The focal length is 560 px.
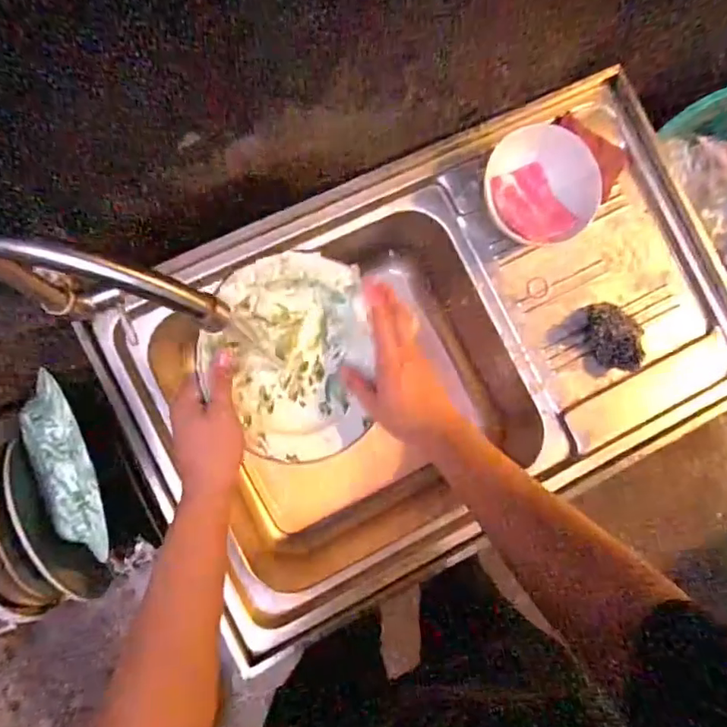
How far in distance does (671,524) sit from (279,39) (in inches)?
68.87

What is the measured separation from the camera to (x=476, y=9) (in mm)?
685

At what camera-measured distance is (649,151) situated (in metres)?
0.762

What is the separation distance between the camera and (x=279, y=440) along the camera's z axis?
0.591m

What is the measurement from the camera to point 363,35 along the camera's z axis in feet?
2.155

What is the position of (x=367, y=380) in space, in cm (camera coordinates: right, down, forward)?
(0.4, 1.9, 61.0)

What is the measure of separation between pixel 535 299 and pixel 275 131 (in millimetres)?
394

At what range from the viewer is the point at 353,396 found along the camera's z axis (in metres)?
0.623

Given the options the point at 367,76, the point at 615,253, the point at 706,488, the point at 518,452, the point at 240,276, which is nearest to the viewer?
the point at 240,276

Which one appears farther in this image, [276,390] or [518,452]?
[518,452]

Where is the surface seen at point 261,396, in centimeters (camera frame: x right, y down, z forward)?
(-10.8, 3.5, 58.6)

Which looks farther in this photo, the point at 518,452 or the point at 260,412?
the point at 518,452

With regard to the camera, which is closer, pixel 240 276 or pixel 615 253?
pixel 240 276

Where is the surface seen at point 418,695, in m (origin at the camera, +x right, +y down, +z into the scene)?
(0.058, 0.356, 0.589)

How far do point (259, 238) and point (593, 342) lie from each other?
45.1 cm

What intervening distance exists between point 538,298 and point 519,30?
34.0cm

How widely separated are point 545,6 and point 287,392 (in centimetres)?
58.4

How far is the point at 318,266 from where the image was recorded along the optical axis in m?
0.594

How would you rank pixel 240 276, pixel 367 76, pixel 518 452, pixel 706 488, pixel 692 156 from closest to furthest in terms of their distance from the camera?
pixel 240 276
pixel 367 76
pixel 518 452
pixel 692 156
pixel 706 488

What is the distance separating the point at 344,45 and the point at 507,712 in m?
0.738

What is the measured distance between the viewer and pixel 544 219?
2.375 feet

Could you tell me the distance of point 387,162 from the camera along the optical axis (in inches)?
29.42

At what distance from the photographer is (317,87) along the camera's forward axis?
2.172ft
